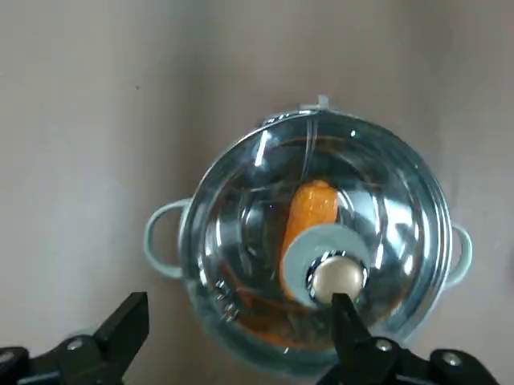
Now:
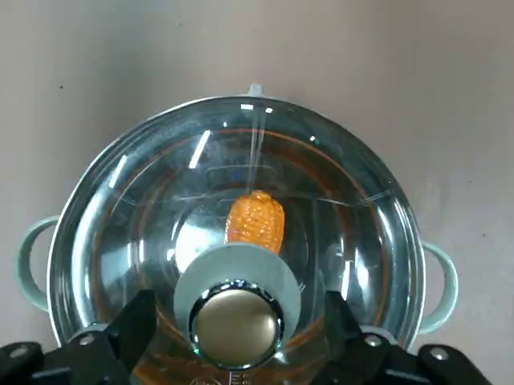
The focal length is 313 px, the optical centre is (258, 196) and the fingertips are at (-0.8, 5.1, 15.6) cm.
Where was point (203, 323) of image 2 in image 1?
[318, 279]
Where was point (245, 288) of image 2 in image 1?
[342, 255]
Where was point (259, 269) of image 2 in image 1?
[347, 242]
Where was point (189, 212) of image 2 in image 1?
[253, 199]
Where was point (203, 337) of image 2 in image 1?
[320, 287]
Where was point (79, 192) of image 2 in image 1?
[196, 197]
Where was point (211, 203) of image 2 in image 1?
[272, 191]
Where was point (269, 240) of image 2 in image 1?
[329, 219]
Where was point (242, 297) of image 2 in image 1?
[341, 261]
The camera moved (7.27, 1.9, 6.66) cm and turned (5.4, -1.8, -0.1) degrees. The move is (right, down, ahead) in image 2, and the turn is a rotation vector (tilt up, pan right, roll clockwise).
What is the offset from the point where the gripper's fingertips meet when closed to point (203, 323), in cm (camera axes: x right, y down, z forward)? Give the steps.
In image 1: (318, 279)
Lens distortion: small
Without the rotation = (318, 279) rotated by (-5.4, 1.8, 0.1) degrees = (330, 312)
Shift in x = 330 - 203 = 127 px
Pixels from centre = 330 - 258 = 72 px
Depth = (focal length · move right - pixels from centre · move ahead) / shift = (313 · 7.27 - 72 · 6.66) / 127 = (2275.51 - 479.52) / 127 = 1795.99 / 127 = 14.1 cm
Right of the camera = (x - centre x) · depth / focal length = (203 - 258) · 14.1 / 313 = -2.5 cm
Down from the camera = (y - centre y) · depth / focal length = (323 - 196) · 14.1 / 313 = 5.7 cm
Offset = (right, down, depth) - fingertips = (-2.5, 5.7, 14.1) - (-0.8, 5.1, 15.6) = (-1.7, 0.6, -1.5) cm
Is that point where the fingertips would close? yes
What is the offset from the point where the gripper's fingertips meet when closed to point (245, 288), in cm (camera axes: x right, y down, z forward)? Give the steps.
In image 1: (342, 255)
Lens distortion: small
Without the rotation = (342, 255) rotated by (-5.4, 1.8, 0.1) degrees = (355, 287)
Shift in x = 355 - 245 = 110 px
Pixels from centre = 355 - 258 = 97 px
Depth = (focal length · move right - pixels from centre · move ahead) / shift = (313 · 7.27 - 97 · 6.66) / 110 = (2275.51 - 646.02) / 110 = 1629.49 / 110 = 14.8 cm
Right of the camera = (x - centre x) · depth / focal length = (245 - 258) · 14.8 / 313 = -0.6 cm
Down from the camera = (y - centre y) · depth / focal length = (288 - 196) · 14.8 / 313 = 4.4 cm
Offset = (right, down, depth) - fingertips = (-0.6, 4.4, 14.8) - (-0.8, 5.1, 15.6) = (0.2, -0.7, -0.8) cm
Is that point where the fingertips would close? yes
